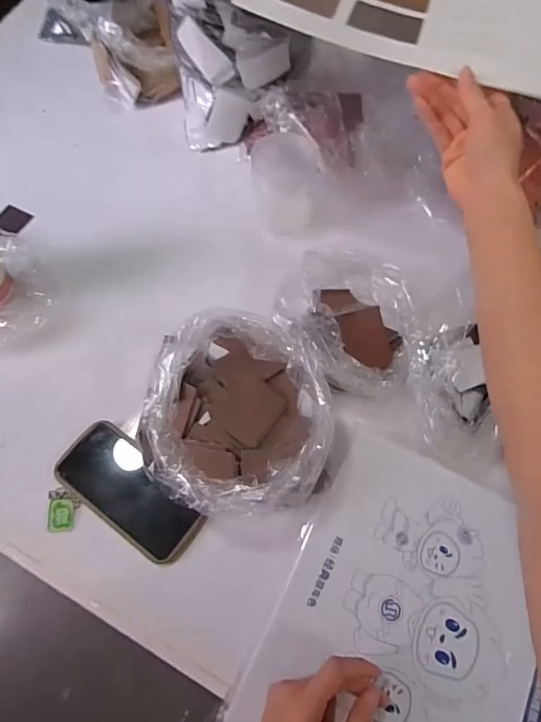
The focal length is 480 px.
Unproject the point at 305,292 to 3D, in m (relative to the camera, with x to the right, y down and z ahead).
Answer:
(0.044, -0.086, 0.599)

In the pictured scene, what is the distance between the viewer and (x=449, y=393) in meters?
0.525

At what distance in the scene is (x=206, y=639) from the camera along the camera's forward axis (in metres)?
0.463

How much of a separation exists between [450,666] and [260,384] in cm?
32.3

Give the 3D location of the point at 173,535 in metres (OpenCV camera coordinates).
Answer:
(-0.101, 0.182, 0.496)

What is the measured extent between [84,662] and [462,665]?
989 millimetres

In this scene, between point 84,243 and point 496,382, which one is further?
point 84,243

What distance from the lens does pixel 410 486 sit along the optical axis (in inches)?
19.89

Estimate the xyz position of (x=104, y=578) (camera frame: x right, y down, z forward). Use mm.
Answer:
(-170, 222, 487)

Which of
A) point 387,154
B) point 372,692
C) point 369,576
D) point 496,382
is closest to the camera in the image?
point 496,382

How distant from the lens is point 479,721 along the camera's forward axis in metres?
0.419

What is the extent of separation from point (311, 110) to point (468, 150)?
294 mm

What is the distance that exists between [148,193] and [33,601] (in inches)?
40.04

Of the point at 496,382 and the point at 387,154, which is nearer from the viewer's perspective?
the point at 496,382

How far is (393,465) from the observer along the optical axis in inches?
20.15

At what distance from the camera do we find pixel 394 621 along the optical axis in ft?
1.485

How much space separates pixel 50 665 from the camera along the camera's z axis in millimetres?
1098

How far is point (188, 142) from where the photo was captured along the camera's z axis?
2.412 feet

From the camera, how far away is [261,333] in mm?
493

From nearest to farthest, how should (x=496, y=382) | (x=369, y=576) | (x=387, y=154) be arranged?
(x=496, y=382), (x=369, y=576), (x=387, y=154)

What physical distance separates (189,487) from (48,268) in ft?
1.257

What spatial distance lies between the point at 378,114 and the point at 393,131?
3.5cm

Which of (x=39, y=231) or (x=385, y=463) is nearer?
(x=385, y=463)
